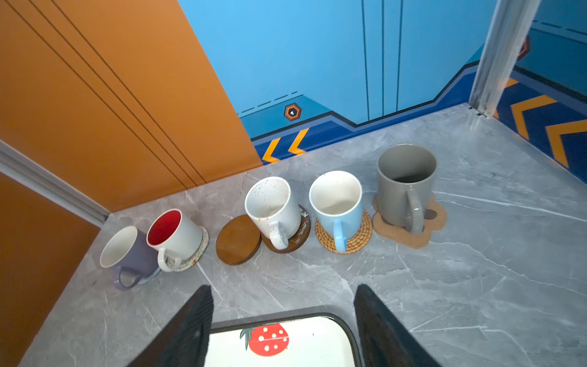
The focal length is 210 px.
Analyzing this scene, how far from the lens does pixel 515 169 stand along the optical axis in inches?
14.51

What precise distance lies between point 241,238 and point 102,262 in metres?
0.289

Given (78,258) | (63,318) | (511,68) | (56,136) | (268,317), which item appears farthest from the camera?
(78,258)

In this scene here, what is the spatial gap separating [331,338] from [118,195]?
2.501 ft

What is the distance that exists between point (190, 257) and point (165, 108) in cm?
34.1

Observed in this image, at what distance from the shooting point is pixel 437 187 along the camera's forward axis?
0.394 metres

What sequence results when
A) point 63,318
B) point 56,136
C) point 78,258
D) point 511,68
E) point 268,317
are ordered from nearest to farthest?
point 268,317 → point 511,68 → point 63,318 → point 56,136 → point 78,258

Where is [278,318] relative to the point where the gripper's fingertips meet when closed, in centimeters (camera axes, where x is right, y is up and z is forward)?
(-1.3, -16.8, 24.7)

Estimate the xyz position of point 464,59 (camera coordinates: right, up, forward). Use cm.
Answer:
(40.7, 25.2, 46.8)

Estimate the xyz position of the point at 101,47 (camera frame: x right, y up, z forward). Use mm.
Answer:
(-370, 244, 411)

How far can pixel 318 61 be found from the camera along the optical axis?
455 mm

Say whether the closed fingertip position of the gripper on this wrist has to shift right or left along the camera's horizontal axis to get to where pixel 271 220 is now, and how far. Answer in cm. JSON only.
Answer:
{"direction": "left", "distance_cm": 2.5}

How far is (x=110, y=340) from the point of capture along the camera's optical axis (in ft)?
1.361

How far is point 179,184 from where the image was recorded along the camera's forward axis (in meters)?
0.678

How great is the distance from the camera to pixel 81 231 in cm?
67.3

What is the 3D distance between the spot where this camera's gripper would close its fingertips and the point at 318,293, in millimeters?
290

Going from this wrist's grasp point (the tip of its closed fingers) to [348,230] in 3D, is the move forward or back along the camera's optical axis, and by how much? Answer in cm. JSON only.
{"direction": "forward", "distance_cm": 24.2}

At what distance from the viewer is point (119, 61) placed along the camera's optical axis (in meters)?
0.431

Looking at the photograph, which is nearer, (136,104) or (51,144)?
(136,104)

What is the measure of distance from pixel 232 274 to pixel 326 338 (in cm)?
21.0

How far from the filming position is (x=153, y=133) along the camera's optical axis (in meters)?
0.547

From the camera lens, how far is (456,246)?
1.062 ft

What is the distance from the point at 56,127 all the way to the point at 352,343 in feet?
2.564

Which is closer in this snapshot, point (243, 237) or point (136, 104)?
point (243, 237)

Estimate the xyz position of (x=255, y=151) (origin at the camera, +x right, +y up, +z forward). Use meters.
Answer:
(-0.090, 0.072, 0.605)

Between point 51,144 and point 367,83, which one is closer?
point 367,83

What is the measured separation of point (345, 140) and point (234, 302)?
1.455 feet
